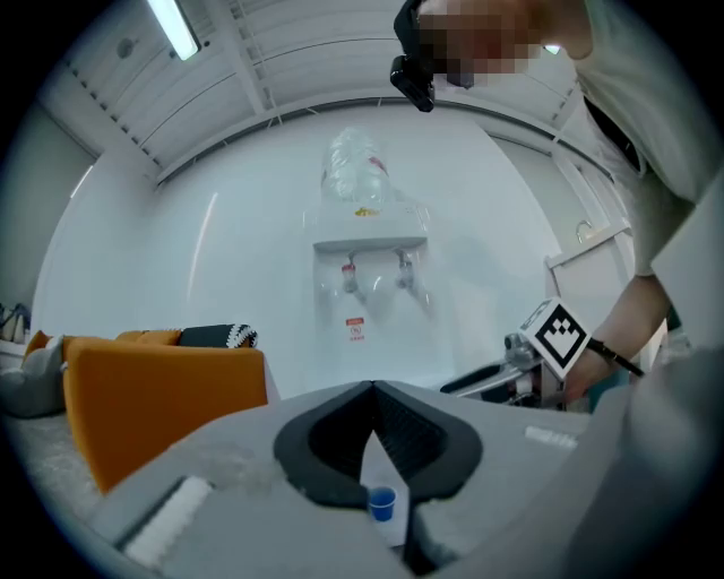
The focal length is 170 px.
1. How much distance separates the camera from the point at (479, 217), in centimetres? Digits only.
82.0
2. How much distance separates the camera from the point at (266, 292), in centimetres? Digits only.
77.0
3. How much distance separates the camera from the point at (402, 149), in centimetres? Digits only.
99.8
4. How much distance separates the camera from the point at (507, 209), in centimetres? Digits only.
83.2
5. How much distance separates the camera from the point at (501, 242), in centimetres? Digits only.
77.3
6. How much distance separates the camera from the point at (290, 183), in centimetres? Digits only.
96.5
